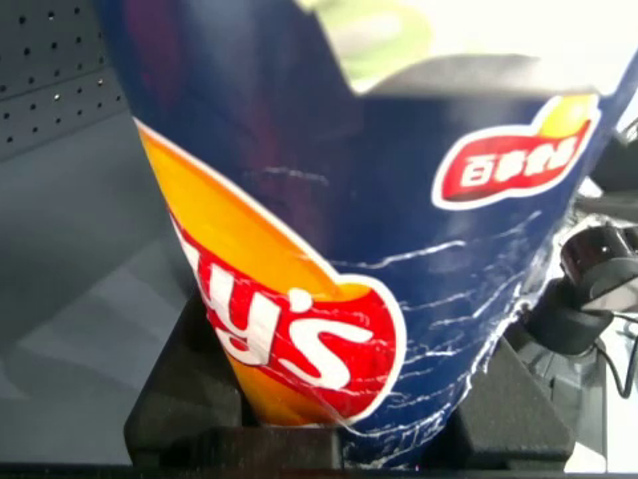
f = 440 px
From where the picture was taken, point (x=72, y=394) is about 25.5 centimetres away.
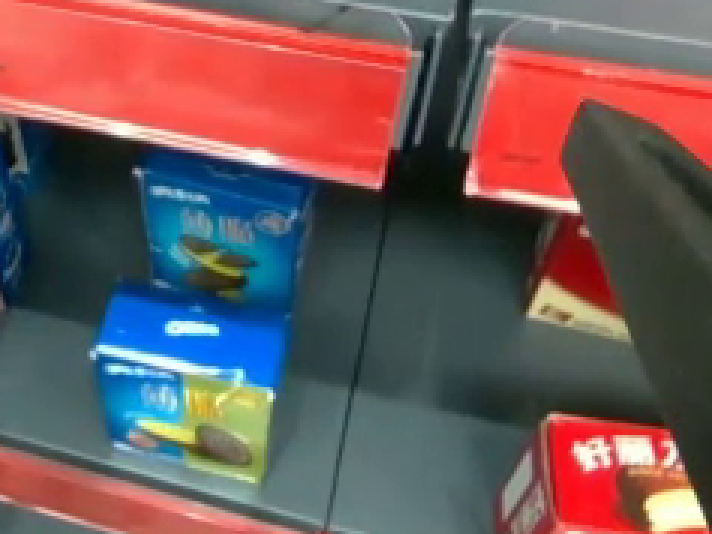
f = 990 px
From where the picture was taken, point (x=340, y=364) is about 67.8 centimetres away.
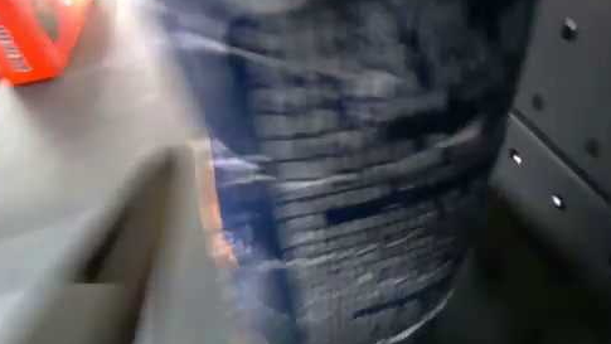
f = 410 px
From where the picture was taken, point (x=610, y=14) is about 11.9 centimetres away.
